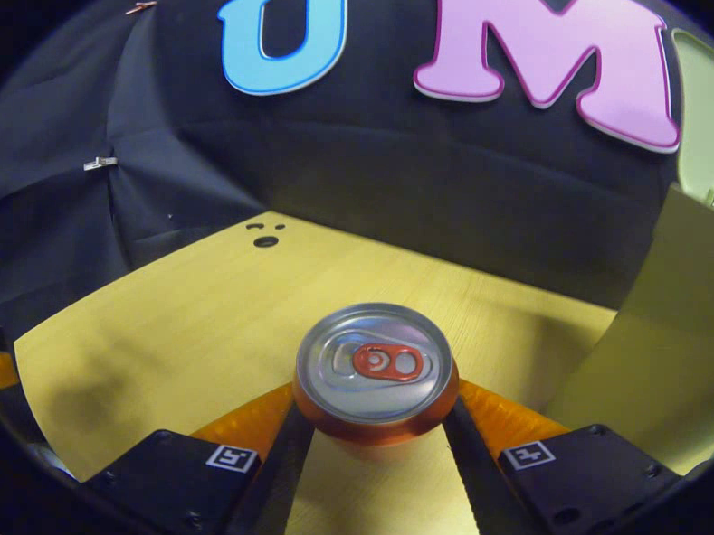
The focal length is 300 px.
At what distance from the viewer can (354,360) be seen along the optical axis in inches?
3.75

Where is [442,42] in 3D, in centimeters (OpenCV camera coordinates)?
(10.0, -31.6, 24.4)

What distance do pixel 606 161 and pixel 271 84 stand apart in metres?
0.524

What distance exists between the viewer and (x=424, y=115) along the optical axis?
0.338 m

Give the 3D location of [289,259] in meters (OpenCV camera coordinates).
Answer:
(-0.131, -0.016, 0.550)

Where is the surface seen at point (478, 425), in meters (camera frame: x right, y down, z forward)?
(0.044, 0.068, 0.087)

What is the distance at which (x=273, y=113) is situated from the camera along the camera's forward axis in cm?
44.9

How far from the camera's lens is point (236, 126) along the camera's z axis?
514 millimetres

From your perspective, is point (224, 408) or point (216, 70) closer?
point (224, 408)

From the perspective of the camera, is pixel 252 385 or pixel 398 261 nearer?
pixel 252 385

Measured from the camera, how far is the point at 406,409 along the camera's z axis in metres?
0.081

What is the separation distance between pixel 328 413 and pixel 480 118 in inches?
15.08

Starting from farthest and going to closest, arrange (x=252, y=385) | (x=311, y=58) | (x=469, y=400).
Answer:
(x=311, y=58) > (x=252, y=385) > (x=469, y=400)

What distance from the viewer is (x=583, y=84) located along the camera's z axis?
0.189m

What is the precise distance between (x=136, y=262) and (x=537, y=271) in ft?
3.555

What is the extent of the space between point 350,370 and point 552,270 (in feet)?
1.488

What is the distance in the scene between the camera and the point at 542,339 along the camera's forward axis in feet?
1.144

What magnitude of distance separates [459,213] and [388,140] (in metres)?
0.172

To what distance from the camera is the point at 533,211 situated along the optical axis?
356mm

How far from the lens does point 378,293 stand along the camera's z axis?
1.506ft

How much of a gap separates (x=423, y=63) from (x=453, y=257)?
14.76 inches

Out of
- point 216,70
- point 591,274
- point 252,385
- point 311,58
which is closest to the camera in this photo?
point 252,385
